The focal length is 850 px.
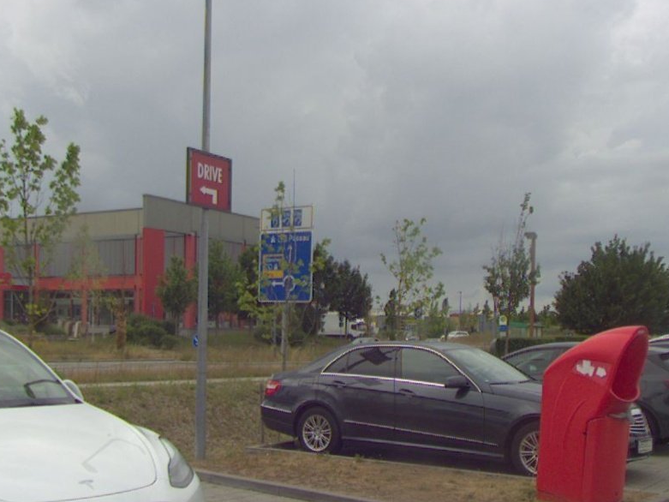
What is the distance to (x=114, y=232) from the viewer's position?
78243mm

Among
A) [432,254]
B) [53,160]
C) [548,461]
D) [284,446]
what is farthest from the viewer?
[432,254]

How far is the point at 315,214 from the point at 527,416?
74.7ft

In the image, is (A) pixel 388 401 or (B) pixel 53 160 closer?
(A) pixel 388 401

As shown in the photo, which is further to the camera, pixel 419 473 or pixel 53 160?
pixel 53 160

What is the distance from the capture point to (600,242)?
47.3 meters

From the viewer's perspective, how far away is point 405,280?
22.8 meters

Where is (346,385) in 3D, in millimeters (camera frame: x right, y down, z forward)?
(136, 1619, 10562)

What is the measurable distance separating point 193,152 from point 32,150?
13.9 feet

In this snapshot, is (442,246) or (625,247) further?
(625,247)

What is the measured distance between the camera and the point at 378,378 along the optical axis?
1032 centimetres

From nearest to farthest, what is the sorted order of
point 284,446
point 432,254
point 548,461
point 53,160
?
point 548,461 < point 284,446 < point 53,160 < point 432,254

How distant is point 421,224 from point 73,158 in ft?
39.6

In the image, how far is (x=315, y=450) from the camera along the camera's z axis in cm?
1044

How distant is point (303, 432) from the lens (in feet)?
35.3

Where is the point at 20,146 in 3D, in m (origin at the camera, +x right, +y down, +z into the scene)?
(-4.85, -1.56, 12.89)

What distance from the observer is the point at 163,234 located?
7060 cm

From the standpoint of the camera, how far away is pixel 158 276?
60328mm

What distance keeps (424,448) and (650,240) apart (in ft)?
129

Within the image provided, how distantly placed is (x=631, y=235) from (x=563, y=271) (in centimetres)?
392

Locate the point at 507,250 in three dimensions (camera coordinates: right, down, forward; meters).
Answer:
(5.89, 0.03, 30.39)

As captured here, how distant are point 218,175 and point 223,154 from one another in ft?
0.93

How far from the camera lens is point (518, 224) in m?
30.7
